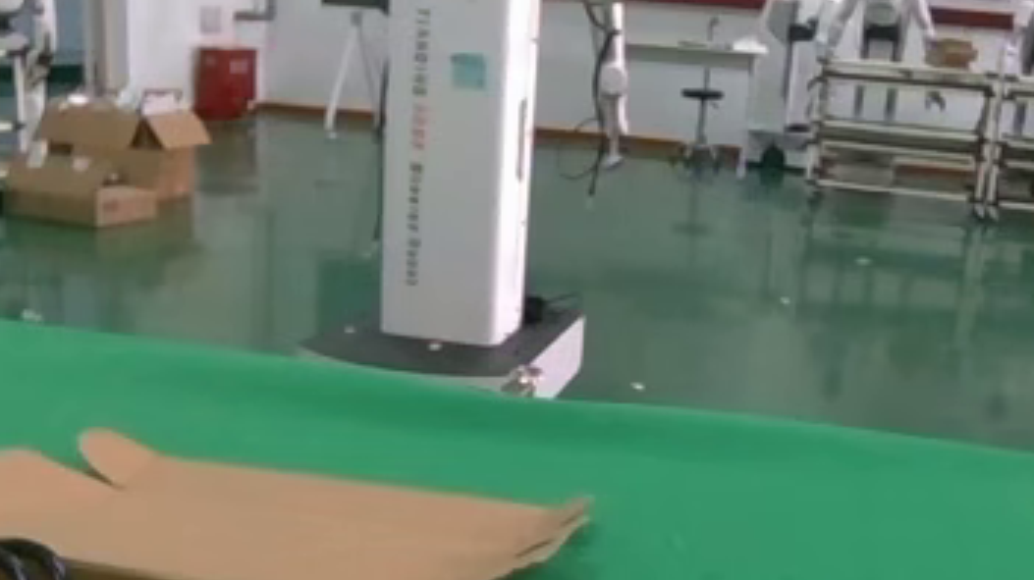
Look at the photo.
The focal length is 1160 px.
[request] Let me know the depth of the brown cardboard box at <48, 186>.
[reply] About 464.6 cm
